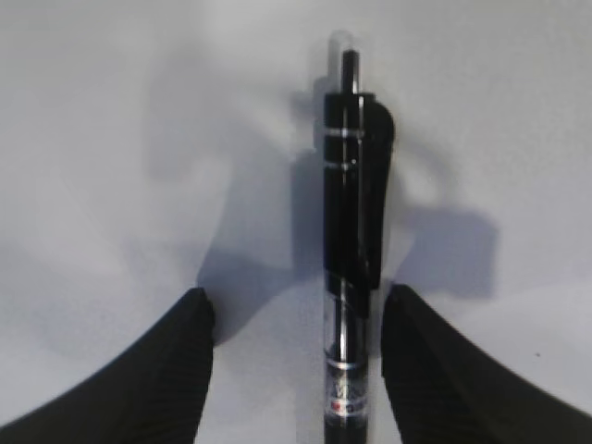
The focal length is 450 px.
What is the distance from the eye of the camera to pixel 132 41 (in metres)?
0.105

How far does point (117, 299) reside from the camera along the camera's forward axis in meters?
0.122

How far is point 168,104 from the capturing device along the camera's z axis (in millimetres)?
108

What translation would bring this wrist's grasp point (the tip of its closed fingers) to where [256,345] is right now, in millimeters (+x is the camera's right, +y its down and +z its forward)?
(-10, 13, 4)

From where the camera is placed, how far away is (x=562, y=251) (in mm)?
116

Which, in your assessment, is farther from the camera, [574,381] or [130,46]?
[574,381]

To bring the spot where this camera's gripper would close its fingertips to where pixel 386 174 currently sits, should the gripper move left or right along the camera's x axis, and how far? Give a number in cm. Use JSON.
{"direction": "right", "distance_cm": 2.2}

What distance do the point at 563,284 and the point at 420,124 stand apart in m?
0.057

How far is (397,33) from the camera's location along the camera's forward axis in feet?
0.338

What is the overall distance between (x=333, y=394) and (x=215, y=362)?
0.034m

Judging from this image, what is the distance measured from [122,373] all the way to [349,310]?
5.4 centimetres

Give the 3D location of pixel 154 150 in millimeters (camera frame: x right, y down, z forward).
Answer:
(-35, -13, 111)

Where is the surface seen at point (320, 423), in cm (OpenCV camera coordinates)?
(0.7, 6.3, 13.1)

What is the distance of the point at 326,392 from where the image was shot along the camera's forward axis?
0.120 metres

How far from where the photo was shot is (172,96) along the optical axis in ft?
0.354

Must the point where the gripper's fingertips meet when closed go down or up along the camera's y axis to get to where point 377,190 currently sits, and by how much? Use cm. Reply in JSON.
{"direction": "up", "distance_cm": 2.9}

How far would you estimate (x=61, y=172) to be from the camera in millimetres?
113

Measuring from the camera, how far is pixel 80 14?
103mm

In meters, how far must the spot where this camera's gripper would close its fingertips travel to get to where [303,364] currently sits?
0.020

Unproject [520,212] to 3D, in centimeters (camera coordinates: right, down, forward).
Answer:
(5.5, 0.2, 11.3)

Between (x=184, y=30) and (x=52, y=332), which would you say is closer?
(x=184, y=30)

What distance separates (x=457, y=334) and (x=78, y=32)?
0.346 ft

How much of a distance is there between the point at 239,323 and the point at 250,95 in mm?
60

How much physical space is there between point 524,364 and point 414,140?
70mm
